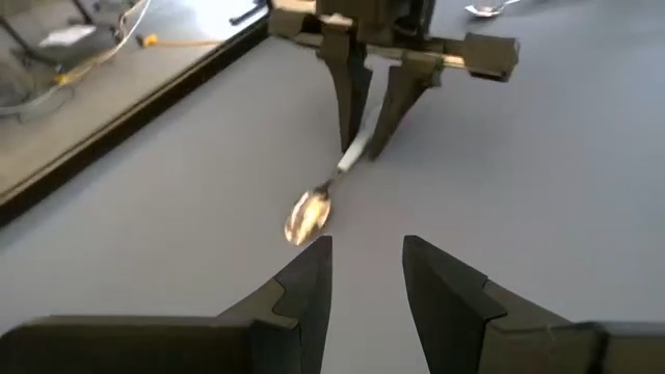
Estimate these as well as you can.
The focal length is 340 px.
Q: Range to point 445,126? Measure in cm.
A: Roughly 28.3 centimeters from the viewpoint.
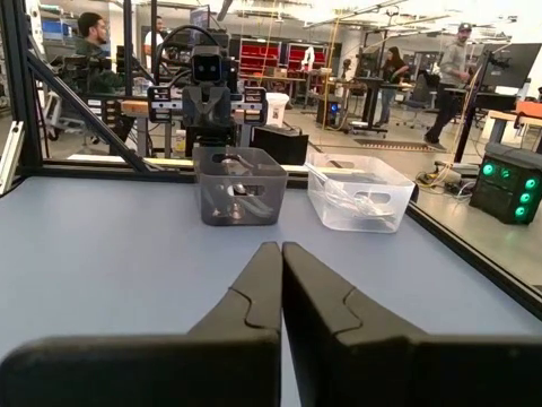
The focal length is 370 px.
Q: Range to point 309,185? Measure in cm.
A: Roughly 71.3 centimeters from the viewpoint.
